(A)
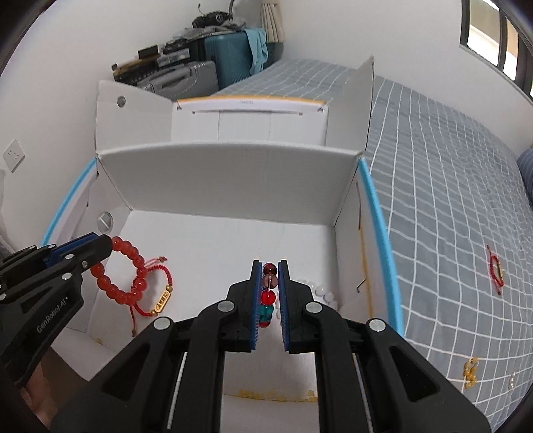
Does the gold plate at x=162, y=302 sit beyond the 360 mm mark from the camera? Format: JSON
{"estimate": false}
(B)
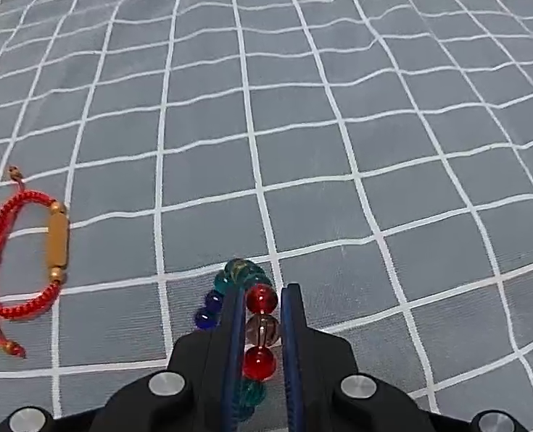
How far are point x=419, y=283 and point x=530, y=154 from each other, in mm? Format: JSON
{"estimate_mm": 114}
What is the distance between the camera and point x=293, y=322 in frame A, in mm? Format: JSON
{"estimate_mm": 70}
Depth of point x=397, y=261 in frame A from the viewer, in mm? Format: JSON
{"estimate_mm": 236}
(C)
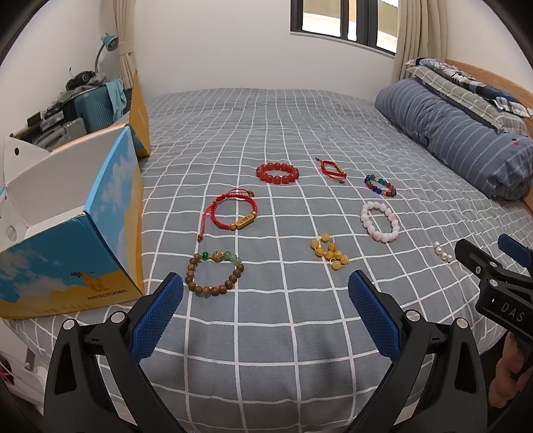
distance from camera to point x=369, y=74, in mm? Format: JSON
{"estimate_mm": 946}
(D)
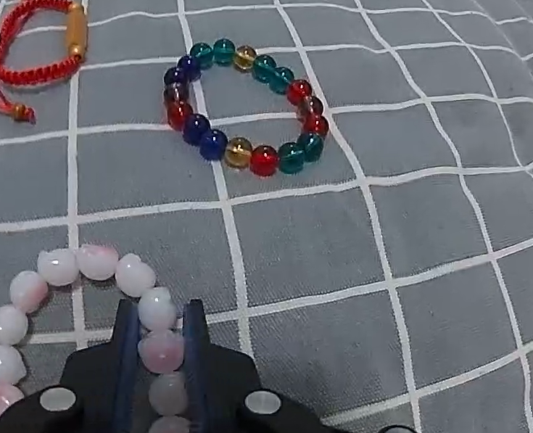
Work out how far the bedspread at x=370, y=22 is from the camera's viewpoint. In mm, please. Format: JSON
{"estimate_mm": 218}
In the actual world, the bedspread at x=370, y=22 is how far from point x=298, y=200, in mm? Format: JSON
{"estimate_mm": 125}
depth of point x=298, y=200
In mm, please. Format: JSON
{"estimate_mm": 153}
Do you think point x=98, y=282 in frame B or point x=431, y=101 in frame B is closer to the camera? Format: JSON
{"estimate": "point x=98, y=282 in frame B"}
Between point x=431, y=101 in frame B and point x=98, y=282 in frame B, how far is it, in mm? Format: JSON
{"estimate_mm": 212}
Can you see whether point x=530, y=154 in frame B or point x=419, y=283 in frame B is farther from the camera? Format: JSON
{"estimate": "point x=530, y=154 in frame B"}
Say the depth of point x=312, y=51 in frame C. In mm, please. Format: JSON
{"estimate_mm": 893}
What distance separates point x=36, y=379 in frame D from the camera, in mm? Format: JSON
{"estimate_mm": 110}
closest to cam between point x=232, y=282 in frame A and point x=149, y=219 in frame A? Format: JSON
{"estimate": "point x=232, y=282 in frame A"}
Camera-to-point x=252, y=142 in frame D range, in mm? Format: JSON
{"estimate_mm": 163}
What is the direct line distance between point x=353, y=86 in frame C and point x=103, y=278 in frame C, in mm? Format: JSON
{"estimate_mm": 1446}
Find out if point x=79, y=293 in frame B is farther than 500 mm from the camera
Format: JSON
{"estimate": false}
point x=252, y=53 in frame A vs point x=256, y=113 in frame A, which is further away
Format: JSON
{"estimate": "point x=252, y=53 in frame A"}
